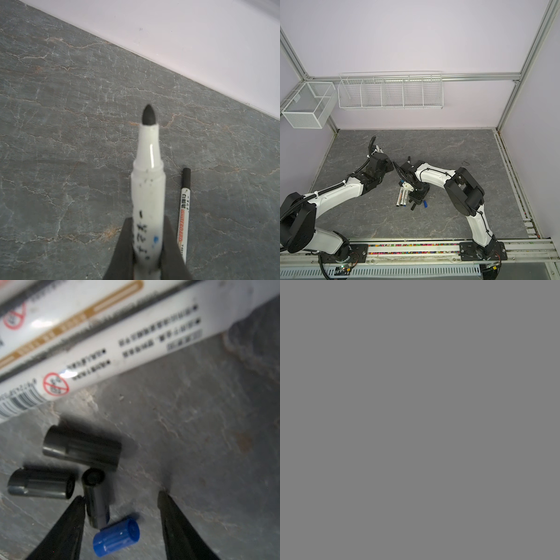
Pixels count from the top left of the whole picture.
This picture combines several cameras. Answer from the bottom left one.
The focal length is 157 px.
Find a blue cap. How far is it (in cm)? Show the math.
Position in the image: (116, 537)
Endpoints: (93, 547), (139, 527)
Apparent size = sqrt((139 - 93)^2 + (547 - 527)^2) = 50 px
Real size: about 3.3 cm
Depth = focal length * real size / apparent size = 157 * 3.3 / 50 = 10.4 cm
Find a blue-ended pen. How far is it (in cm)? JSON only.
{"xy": [89, 360], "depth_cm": 4.9}
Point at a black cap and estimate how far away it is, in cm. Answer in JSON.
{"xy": [95, 498], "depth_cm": 8.6}
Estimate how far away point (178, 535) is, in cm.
6.7
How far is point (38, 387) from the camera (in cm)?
5.5
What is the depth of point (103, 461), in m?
0.07
